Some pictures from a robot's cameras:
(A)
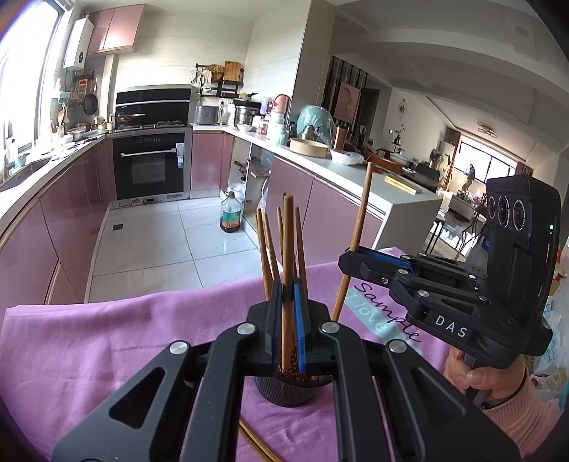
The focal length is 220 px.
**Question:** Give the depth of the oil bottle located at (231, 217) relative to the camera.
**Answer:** 5.7 ft

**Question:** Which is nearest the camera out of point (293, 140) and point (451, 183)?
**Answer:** point (293, 140)

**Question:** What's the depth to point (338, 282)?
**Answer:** 1.4 ft

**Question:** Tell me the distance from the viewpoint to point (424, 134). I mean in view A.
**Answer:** 14.8 ft

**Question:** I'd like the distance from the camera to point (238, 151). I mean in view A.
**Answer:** 6.0 ft

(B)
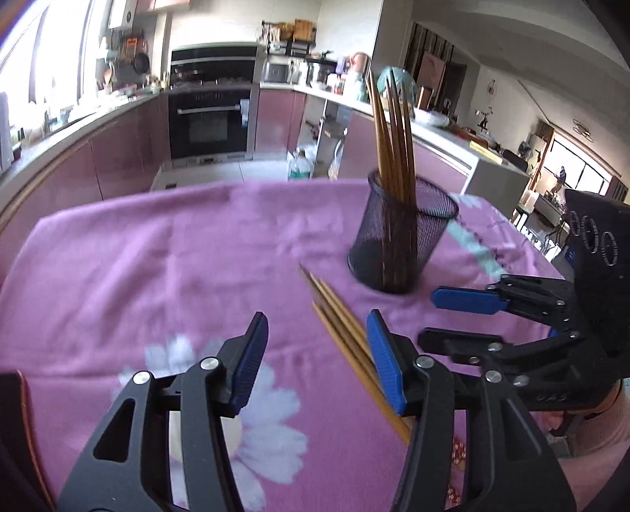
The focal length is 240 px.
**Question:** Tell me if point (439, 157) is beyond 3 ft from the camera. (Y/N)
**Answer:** N

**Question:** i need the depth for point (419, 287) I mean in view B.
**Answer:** 0.8 ft

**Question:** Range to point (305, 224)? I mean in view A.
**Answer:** 3.6 ft

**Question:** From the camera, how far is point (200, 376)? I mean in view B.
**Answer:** 0.2 ft

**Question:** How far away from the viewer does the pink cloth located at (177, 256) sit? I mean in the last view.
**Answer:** 0.7 ft

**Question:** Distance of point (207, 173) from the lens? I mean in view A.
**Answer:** 7.1 ft

